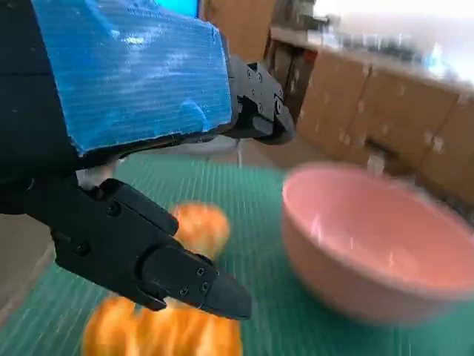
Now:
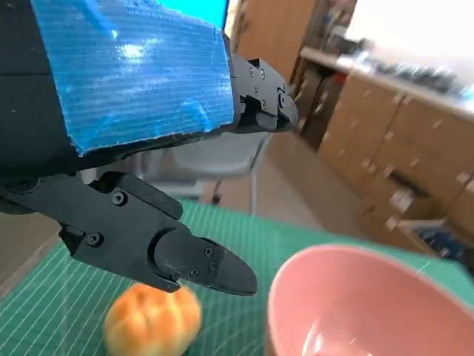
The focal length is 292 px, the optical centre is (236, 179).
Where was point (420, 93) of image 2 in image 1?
[385, 65]
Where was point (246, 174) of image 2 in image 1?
[233, 151]
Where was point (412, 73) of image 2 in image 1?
[377, 46]
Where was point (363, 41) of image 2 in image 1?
[328, 17]
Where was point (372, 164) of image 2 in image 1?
[347, 135]
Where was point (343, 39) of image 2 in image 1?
[311, 18]
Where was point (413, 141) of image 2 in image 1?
[383, 109]
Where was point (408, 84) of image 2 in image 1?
[374, 57]
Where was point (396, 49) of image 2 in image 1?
[361, 24]
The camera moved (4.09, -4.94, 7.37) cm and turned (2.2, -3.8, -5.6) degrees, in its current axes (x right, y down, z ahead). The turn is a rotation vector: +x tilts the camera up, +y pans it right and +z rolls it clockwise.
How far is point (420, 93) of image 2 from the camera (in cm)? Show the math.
Same point in image 1: (385, 65)
Lens distortion: small
Without the rotation = (385, 65) rotated by (-2.2, 3.8, 5.6) degrees = (418, 90)
Shift in y = 90 - 93 = -3 px, too small to triangulate
Estimated depth ≈ 184.2 cm
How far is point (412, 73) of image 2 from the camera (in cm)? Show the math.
Same point in image 1: (377, 46)
Lens distortion: small
Without the rotation = (377, 46) rotated by (-2.2, 3.8, 5.6) degrees = (411, 70)
Shift in y = 70 - 73 = -3 px, too small to triangulate
Estimated depth ≈ 213.8 cm
